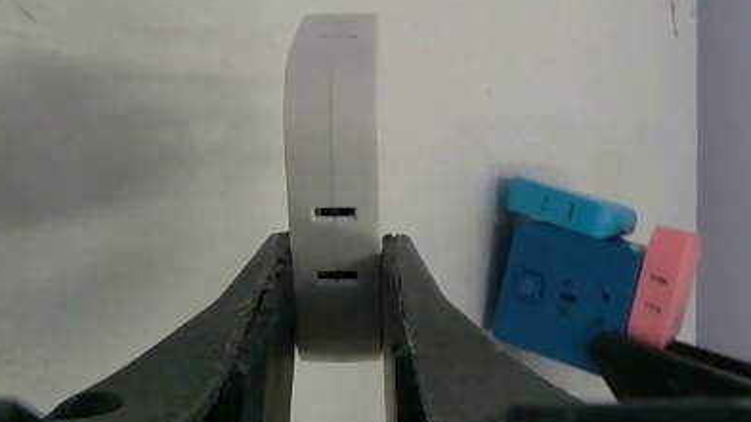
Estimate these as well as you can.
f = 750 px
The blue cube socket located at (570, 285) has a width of 59 millimetres.
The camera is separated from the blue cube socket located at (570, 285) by 342 millimetres.
